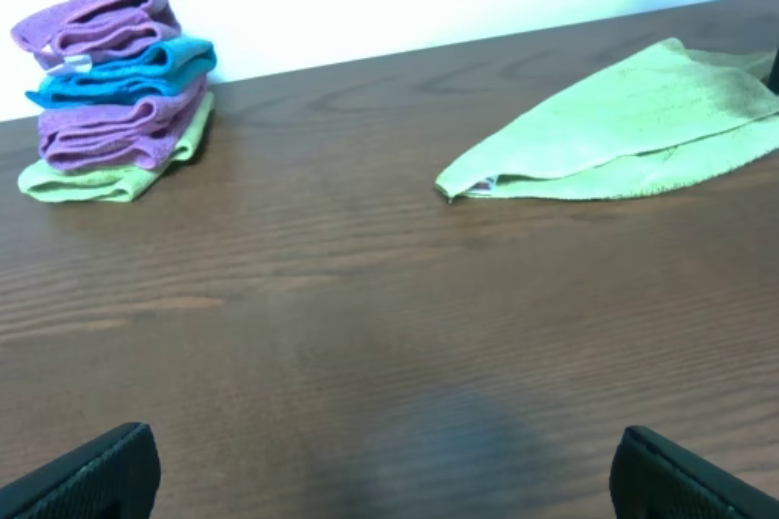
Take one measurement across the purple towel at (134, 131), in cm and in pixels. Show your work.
Physical size ≈ 12.0 cm
Edge pixels: (40, 151), (188, 120)
Apparent size = sqrt((188 - 40)^2 + (151 - 120)^2) = 151 px
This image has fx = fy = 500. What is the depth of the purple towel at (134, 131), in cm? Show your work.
Depth = focal length * physical size / apparent size = 500 * 12.0 / 151 = 39.7 cm
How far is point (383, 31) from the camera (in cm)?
58.3
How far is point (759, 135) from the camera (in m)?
0.377
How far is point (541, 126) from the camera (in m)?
0.412
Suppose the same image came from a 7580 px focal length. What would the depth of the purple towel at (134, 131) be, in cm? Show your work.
Depth = focal length * physical size / apparent size = 7580 * 12.0 / 151 = 602.4 cm
